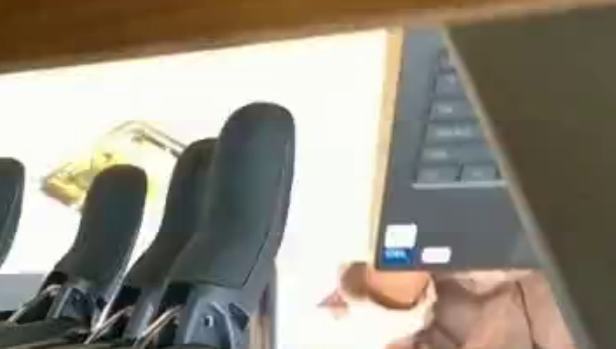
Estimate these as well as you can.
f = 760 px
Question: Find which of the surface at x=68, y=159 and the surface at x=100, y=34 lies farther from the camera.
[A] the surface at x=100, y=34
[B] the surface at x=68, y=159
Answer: [B]

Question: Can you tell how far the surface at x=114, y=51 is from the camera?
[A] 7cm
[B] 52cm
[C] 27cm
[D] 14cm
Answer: [D]

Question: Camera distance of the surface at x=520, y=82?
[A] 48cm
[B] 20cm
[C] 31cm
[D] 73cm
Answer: [B]

